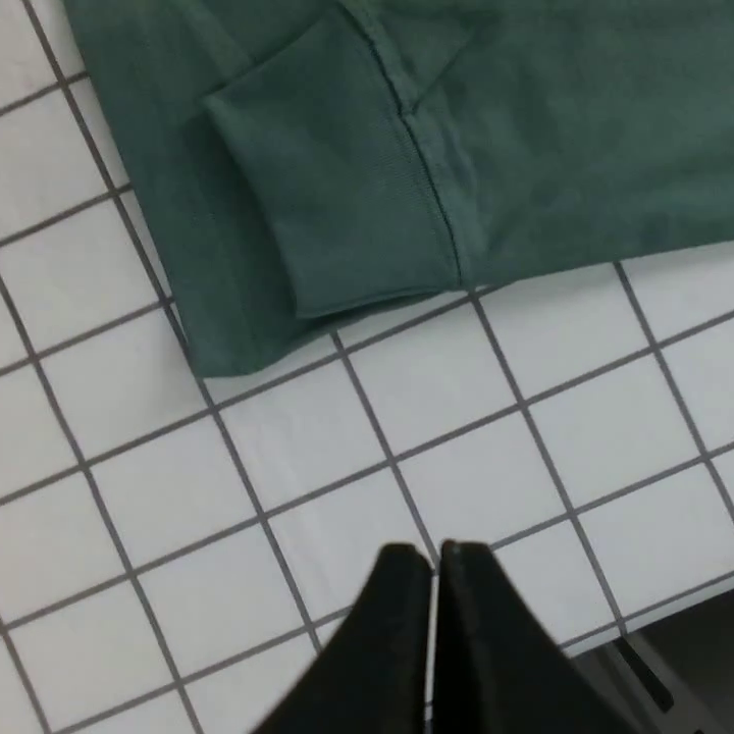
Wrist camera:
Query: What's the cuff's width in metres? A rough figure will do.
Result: 0.06 meters
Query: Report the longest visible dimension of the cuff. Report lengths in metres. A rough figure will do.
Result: 0.09 meters
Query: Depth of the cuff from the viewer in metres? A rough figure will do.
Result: 0.30 meters
